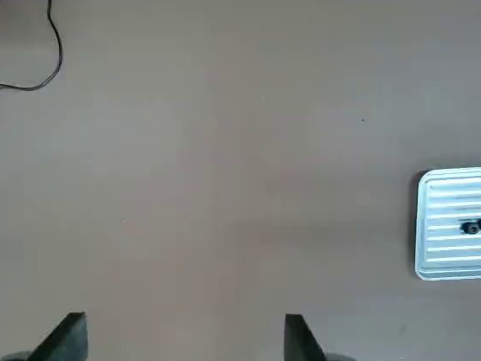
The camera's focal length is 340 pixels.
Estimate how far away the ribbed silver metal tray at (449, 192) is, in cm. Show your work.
Physical size ≈ 19.7 cm
Opposite edges: (448, 169), (448, 279)
Size in pixels = 279 - 169 = 110 px
Distance from the camera = focal length × physical size / size in pixels = 340 × 19.7 / 110 = 60.9 cm
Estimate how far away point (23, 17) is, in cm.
55.6
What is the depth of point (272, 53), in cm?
55.4
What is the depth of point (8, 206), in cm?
61.0
